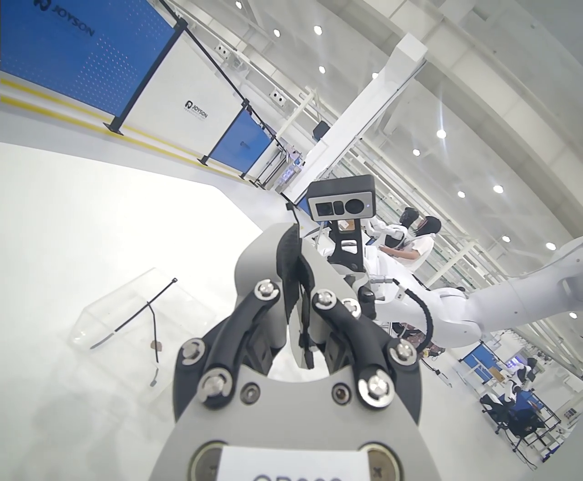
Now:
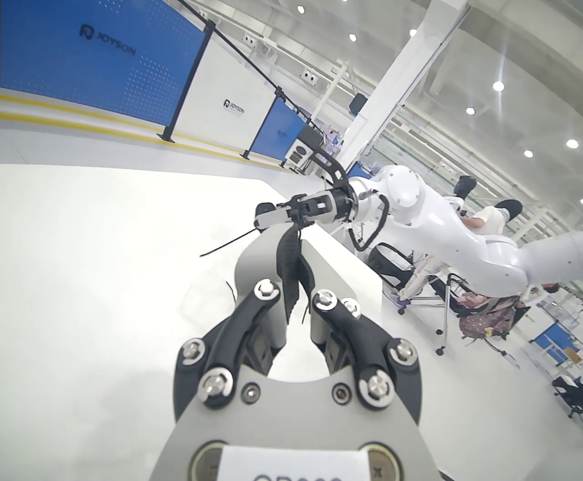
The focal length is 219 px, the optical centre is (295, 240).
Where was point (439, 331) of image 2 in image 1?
hidden
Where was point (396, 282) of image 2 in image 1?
hidden
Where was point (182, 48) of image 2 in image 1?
[148, 40]
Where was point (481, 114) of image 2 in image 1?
[424, 156]
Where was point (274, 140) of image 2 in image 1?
[237, 150]
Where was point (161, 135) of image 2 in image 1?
[108, 125]
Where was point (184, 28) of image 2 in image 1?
[154, 20]
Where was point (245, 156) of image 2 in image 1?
[203, 162]
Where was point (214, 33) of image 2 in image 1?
[185, 33]
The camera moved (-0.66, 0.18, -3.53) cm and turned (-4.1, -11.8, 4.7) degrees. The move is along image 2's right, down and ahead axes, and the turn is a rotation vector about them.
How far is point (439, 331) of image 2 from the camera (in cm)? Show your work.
Same point in image 1: hidden, so can't triangulate
Depth by eye ≈ 222.9 cm
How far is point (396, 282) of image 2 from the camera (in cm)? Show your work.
Same point in image 1: hidden, so can't triangulate
Depth by eye ≈ 244.4 cm
